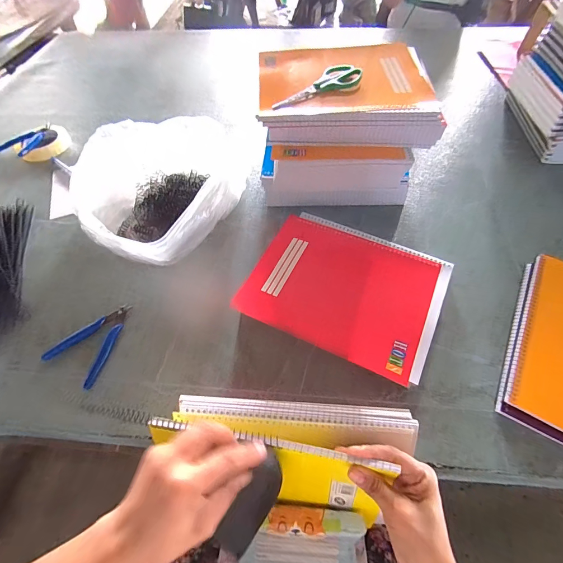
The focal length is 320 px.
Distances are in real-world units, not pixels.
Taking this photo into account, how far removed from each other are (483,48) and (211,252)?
107.6cm

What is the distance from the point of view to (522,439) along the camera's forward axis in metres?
0.362

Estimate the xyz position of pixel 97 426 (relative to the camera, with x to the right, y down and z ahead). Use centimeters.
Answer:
(-22.8, 17.9, 39.7)

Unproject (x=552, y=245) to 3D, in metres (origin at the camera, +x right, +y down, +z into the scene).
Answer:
(0.436, -0.057, 0.518)

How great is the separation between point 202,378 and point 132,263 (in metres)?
0.238

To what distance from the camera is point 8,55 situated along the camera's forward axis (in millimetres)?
1517

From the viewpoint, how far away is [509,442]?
36.1 centimetres

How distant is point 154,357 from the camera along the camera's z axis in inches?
17.24

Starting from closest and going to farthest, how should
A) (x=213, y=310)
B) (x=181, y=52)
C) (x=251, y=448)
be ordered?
(x=251, y=448), (x=213, y=310), (x=181, y=52)

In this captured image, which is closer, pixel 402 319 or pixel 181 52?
pixel 402 319

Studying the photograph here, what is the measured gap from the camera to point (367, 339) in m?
0.409

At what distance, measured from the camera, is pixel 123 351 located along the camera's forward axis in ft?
1.450

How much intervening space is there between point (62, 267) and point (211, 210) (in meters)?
0.267

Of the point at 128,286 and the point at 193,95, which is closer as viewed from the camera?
the point at 128,286

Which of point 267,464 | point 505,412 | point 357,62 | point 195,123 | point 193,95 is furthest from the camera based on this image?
point 193,95

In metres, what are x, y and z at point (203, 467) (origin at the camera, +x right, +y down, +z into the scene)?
(-0.061, 0.146, 0.252)

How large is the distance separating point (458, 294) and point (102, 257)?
56.9 cm

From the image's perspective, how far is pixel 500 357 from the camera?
413 mm

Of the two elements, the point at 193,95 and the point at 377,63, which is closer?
the point at 377,63

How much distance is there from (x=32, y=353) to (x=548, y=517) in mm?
1426

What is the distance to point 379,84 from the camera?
19.28 inches

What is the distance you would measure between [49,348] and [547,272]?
714 millimetres

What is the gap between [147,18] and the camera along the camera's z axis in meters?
2.012
